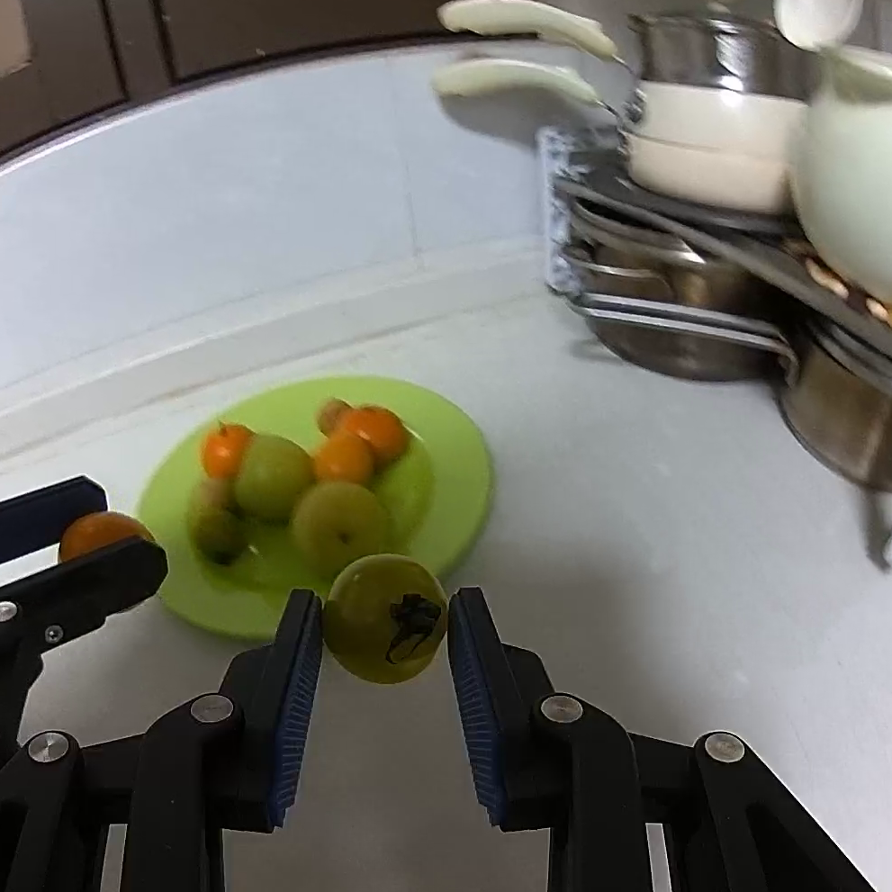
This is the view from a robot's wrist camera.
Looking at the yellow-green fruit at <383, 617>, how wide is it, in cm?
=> 2.6 cm
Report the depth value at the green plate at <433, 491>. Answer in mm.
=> 319 mm
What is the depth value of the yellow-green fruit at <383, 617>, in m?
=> 0.115 m
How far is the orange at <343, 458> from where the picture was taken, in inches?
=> 11.9 in
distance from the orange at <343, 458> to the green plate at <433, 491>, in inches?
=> 2.2 in
